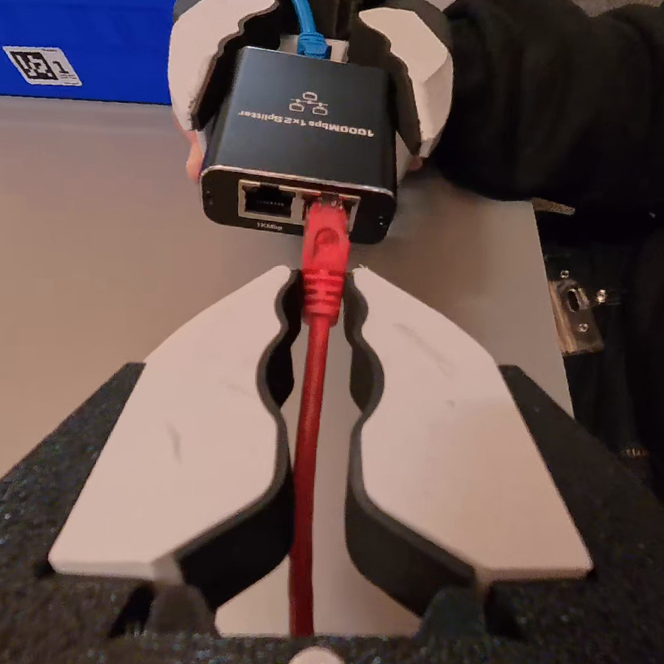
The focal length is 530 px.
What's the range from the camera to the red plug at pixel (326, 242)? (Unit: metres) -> 0.135 metres.
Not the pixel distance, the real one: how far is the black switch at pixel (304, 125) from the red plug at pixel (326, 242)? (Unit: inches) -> That's roughly 1.4 inches.
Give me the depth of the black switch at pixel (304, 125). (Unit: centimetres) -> 14.5 centimetres or so.
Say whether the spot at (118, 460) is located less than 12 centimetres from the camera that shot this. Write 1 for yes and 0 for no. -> 1
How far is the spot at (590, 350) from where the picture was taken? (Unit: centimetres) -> 33.6 centimetres.
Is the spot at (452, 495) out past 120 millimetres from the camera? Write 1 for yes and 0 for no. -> 0
